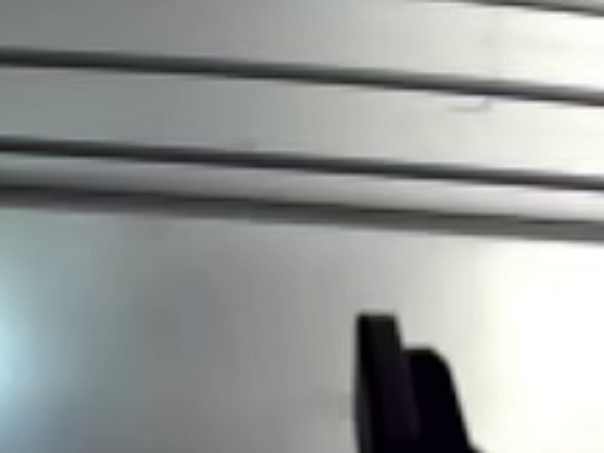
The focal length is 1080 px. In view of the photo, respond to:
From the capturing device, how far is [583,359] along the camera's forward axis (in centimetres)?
61.9

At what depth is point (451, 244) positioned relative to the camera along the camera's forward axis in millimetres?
583

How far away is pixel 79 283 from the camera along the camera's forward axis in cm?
58.8

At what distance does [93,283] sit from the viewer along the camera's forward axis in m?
0.588

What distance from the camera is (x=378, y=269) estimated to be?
1.922 ft

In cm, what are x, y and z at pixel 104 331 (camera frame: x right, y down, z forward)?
(-11.2, 6.0, 60.2)

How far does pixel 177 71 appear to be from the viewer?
55.1 cm

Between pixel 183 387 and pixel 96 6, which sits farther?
pixel 183 387

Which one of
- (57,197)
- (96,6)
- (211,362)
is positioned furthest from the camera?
(211,362)

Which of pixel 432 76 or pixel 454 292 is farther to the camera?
pixel 454 292

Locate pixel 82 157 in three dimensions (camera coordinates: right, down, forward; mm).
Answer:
(-118, -37, 568)

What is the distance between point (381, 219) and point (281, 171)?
0.061m

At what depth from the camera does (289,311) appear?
599mm

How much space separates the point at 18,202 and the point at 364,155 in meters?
0.188

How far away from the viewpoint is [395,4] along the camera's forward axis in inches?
21.07

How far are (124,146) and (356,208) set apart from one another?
13.0cm

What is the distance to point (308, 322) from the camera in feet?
1.971

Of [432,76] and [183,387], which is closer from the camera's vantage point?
[432,76]

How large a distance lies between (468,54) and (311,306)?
16.3cm

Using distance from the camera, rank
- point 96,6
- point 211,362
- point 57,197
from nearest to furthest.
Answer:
point 96,6, point 57,197, point 211,362

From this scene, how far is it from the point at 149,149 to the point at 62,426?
184mm

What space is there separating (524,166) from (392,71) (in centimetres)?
9.1

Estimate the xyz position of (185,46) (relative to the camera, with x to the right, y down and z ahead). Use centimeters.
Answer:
(-5.9, -9.2, 54.2)
